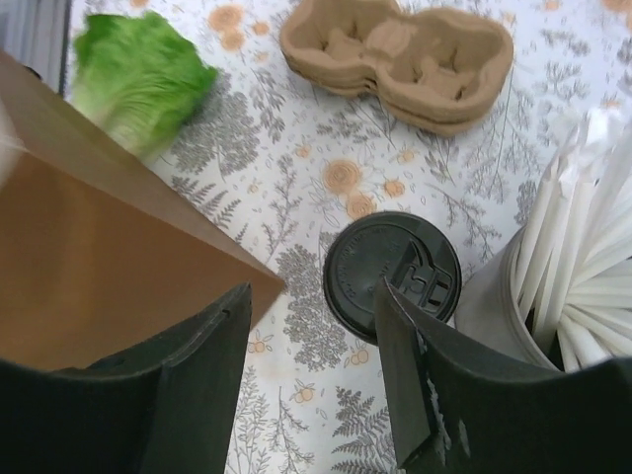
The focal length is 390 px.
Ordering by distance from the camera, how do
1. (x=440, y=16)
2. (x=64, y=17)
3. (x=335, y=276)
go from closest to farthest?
(x=335, y=276) → (x=440, y=16) → (x=64, y=17)

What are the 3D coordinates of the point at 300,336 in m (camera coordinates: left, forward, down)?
(0.015, 0.359, 0.088)

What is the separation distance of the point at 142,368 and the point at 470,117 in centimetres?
33.1

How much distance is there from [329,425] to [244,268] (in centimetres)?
16.0

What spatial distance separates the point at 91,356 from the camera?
20.6 centimetres

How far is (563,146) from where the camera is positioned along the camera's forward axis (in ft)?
0.53

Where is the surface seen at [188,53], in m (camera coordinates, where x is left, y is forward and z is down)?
(0.126, 0.378, -0.184)

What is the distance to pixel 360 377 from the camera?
34.0 cm

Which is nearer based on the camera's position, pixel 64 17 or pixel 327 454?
pixel 327 454

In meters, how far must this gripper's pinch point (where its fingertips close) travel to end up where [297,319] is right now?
0.22

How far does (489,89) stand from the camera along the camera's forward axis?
318mm

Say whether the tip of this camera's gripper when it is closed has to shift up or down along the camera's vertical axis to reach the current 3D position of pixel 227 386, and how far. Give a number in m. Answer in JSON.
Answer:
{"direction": "down", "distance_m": 0.022}

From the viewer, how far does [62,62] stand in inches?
20.64

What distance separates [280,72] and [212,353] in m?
0.43

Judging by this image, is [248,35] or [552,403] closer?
[552,403]

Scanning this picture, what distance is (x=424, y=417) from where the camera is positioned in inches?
3.19

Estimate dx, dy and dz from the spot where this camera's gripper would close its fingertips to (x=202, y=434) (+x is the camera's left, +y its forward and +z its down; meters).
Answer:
(0.024, -0.063, 0.024)

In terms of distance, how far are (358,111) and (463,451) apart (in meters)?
0.40

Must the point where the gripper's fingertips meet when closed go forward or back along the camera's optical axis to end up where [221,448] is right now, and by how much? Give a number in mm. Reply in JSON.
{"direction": "back", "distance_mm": 45}

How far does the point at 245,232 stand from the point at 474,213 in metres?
0.23

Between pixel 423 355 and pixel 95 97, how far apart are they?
41.5cm

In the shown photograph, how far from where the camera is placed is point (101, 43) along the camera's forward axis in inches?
14.91

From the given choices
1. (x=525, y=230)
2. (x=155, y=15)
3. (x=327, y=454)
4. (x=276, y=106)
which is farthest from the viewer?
(x=276, y=106)

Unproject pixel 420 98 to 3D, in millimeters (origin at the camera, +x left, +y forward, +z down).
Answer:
(-88, 327, -121)

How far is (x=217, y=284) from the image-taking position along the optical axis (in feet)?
0.88

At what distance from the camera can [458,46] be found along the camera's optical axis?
359 millimetres

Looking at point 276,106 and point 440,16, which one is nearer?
point 440,16
